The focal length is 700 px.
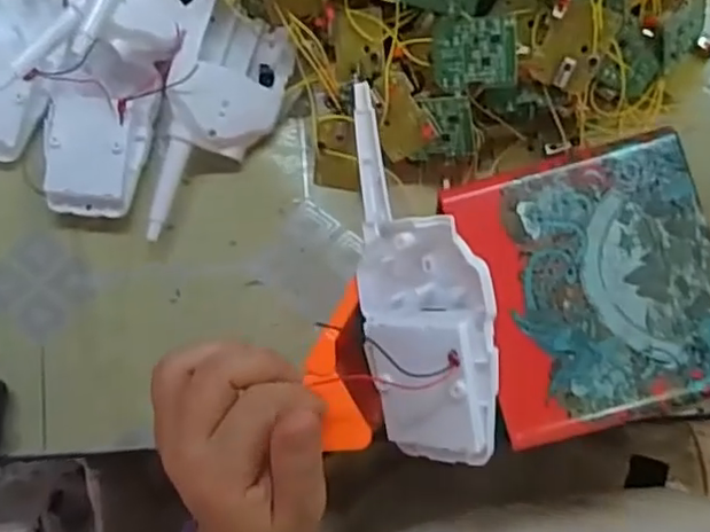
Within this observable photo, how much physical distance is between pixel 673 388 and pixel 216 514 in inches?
7.81

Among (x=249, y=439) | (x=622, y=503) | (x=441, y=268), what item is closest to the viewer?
(x=249, y=439)

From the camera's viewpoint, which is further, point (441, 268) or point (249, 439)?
point (441, 268)

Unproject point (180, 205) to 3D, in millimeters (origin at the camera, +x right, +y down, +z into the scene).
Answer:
(-105, -36, 419)

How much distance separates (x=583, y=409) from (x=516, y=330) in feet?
0.142

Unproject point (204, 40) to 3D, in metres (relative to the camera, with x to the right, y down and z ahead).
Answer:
(-0.085, -0.127, 0.393)

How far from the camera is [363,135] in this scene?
299 mm

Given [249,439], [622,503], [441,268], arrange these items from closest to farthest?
[249,439] → [441,268] → [622,503]

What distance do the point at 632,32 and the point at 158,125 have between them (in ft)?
0.880

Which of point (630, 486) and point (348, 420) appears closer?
point (348, 420)

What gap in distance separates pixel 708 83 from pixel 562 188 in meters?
0.157

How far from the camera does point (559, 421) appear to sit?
0.297m

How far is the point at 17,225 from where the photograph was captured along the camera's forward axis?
0.424m

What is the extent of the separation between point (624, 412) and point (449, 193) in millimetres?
121

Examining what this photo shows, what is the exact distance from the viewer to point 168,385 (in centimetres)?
29.7

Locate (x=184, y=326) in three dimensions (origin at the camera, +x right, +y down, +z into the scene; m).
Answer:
(-0.101, 0.035, 0.410)

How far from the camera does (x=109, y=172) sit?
0.397 metres

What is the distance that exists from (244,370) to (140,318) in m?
0.148

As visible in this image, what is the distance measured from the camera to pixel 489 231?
0.306 m

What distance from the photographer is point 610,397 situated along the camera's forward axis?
296 millimetres

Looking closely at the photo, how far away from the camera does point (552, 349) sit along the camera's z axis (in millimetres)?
300

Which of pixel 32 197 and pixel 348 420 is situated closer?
pixel 348 420

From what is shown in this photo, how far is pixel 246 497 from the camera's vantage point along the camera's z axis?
0.932ft
